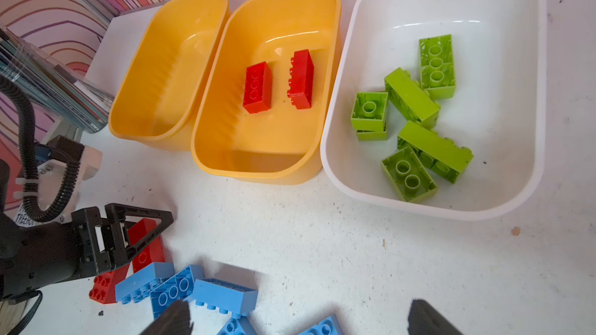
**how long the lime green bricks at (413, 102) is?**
6.8 cm

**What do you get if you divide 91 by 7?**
Dividing 91 by 7 gives 13.

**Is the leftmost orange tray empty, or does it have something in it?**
The leftmost orange tray looks empty.

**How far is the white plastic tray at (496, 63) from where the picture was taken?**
26.6 cm

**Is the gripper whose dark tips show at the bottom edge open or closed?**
It's open.

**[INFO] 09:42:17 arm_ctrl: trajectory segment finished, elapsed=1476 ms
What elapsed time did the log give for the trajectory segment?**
The log gave an elapsed time of 1476 ms.

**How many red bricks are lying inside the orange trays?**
Two red bricks.

